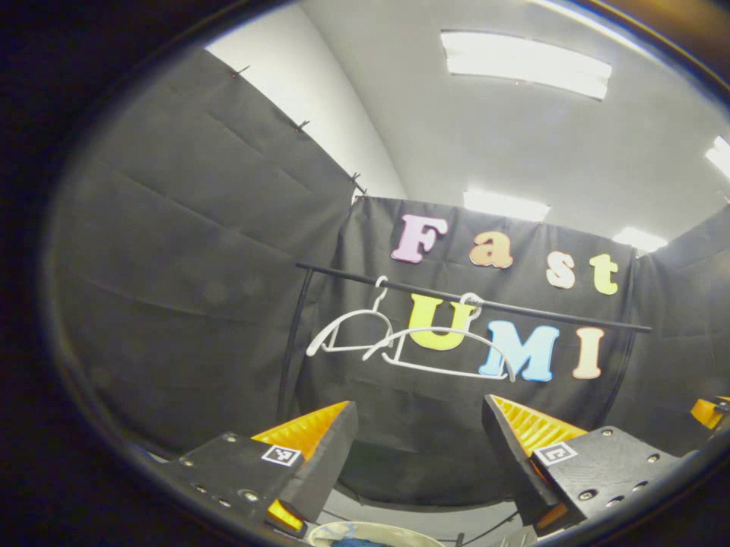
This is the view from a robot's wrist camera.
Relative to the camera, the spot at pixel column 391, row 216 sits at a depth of 152 cm.
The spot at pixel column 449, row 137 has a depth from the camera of 208 cm.
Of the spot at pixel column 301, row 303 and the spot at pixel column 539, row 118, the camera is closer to the spot at pixel column 301, row 303.
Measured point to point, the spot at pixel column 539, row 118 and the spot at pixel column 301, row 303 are 240 cm apart.
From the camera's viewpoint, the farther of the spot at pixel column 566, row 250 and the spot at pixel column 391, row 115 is the spot at pixel column 391, row 115.
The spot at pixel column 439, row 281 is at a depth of 124 cm.
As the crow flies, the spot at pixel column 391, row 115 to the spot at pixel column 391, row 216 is 154 cm.
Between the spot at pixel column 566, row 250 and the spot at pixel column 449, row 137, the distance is 187 cm.
